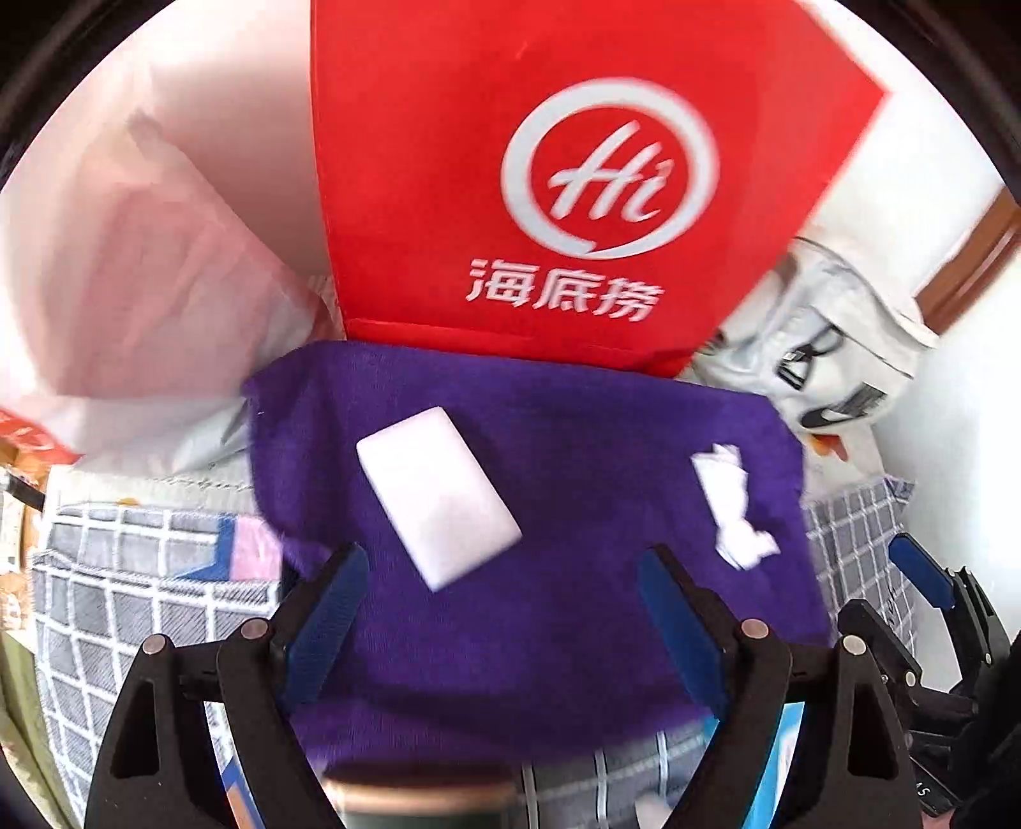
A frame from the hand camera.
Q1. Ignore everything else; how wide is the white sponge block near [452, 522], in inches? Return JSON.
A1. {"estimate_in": 2.0}

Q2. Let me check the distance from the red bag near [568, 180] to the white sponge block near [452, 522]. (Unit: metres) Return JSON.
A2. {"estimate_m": 0.154}

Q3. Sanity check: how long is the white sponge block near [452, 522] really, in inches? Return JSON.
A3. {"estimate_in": 3.2}

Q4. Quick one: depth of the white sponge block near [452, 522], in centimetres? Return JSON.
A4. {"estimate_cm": 17.8}

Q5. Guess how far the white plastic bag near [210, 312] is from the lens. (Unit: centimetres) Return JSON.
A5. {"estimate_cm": 12.6}

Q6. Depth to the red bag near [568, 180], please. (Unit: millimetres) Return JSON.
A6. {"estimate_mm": 122}

